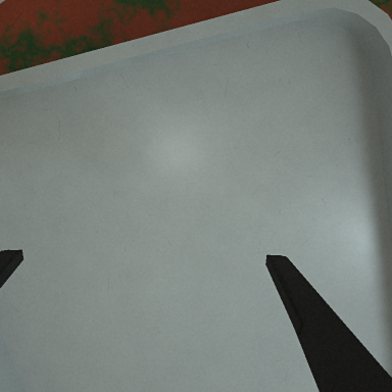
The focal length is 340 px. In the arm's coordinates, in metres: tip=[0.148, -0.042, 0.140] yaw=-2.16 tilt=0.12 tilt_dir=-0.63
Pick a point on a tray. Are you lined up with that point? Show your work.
Tray: at (186, 205)
Spot straight below the gripper: (155, 209)
Error right in the picture ≈ 0.020 m
Error up in the picture ≈ 0.003 m
Picture right, in the arm's axes = (cos(yaw), sin(yaw)) = (cos(-2.16), sin(-2.16)) = (-0.556, -0.831)
Picture up, in the arm's axes = (-sin(yaw), cos(yaw)) = (0.831, -0.556)
Move = error right × picture right + error up × picture up = 0.020 × (-0.556, -0.831) + 0.003 × (0.831, -0.556) = (-0.009, -0.018) m
Goal = tip + move = (0.148, -0.042) + (-0.009, -0.018) = (0.139, -0.060) m
Distance to move = √((-0.009)² + (-0.018)²) = 0.02012 m
Lined up (within 0.02 m)? 0.02012 ≥ 0.02, so no
